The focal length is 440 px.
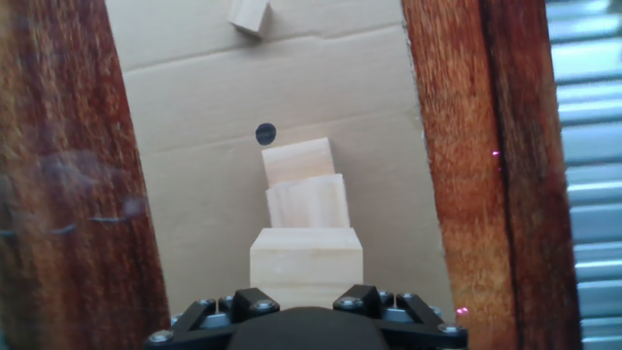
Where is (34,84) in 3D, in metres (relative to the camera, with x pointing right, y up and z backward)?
(-0.292, 0.091, -0.460)

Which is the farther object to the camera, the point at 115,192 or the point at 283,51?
the point at 115,192

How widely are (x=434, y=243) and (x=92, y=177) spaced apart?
36.2cm

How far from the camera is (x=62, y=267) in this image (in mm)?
473

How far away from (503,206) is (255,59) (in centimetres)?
29.1

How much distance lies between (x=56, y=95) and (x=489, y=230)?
46.8 centimetres

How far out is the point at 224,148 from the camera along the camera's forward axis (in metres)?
0.448

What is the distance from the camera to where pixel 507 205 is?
1.464ft

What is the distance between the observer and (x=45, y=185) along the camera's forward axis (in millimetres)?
467

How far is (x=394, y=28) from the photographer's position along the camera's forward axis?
432mm

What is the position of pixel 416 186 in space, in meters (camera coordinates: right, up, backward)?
(0.104, -0.015, -0.444)

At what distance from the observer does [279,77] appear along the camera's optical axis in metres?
0.439

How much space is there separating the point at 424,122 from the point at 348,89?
3.27 inches

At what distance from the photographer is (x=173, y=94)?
0.448 m

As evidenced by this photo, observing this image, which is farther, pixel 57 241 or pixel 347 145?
pixel 57 241

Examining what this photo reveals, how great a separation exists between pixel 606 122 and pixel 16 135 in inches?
23.78

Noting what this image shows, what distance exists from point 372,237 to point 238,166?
0.155 m

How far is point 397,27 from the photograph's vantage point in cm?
43.2

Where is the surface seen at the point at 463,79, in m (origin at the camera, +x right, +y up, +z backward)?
(0.148, 0.091, -0.437)

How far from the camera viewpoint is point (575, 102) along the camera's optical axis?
1.427 feet

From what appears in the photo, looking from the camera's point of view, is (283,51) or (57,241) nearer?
(283,51)
